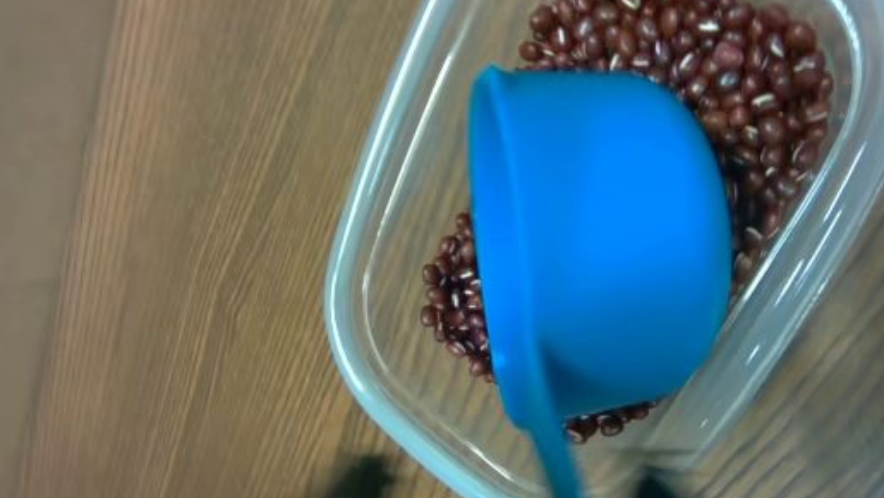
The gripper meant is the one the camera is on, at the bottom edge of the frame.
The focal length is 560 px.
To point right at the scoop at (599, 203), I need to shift 1.8 cm right and 3.8 cm up.
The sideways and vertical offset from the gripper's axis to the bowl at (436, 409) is 3.5 cm left and 8.5 cm down.
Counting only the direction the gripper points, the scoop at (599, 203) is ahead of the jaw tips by 4.0 cm.
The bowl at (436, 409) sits 24.9 cm from the camera.
